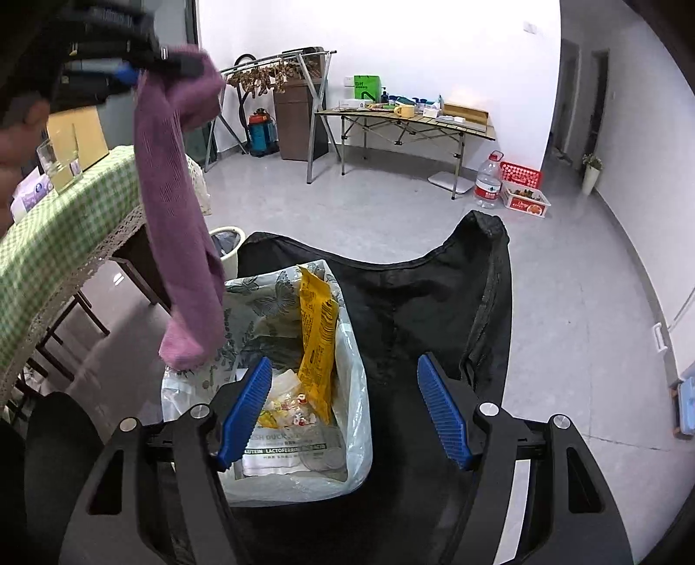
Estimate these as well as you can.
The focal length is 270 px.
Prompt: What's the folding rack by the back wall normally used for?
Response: It's normally used for hanging things up to dry.

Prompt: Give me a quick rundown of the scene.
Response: It's an indoor room with white walls and a grey floor, seen past a gripper with blue pads. In front there's an open patterned plastic bag with packaging inside, a black cloth-like item next to it, and a purple cloth held up on the left. A table with a green checked cloth is at the left, and a folding table with assorted items stands against the back wall.

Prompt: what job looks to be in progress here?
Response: A purple cloth is being held up by a gripper over an open plastic bag, probably to put it in or take it out.

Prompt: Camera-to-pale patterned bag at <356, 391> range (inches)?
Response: 8.7

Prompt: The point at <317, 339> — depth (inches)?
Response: 11.7

